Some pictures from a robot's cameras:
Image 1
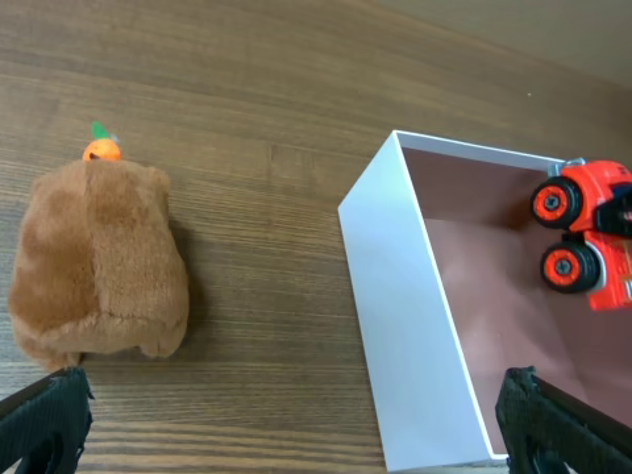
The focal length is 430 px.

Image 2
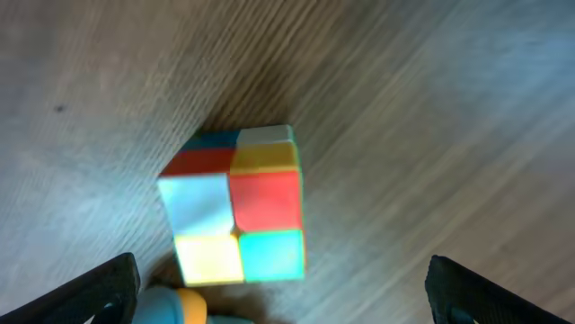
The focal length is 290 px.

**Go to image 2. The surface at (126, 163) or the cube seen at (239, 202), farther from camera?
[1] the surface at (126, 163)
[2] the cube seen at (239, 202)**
1

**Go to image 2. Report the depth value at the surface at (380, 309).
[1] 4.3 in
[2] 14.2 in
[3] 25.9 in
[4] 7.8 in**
4

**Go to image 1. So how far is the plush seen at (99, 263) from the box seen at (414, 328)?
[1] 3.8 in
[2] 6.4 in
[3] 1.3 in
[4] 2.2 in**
2

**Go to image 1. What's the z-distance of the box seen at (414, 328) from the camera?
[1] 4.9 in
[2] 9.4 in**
2

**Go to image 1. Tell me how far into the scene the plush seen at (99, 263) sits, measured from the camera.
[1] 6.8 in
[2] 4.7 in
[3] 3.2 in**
1

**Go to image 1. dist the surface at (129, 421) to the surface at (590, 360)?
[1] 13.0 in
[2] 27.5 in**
1

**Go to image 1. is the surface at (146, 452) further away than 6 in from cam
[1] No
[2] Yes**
2

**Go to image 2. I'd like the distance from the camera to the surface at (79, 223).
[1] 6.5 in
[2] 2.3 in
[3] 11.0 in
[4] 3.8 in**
1

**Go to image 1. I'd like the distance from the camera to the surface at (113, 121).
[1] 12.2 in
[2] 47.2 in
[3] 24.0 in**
1

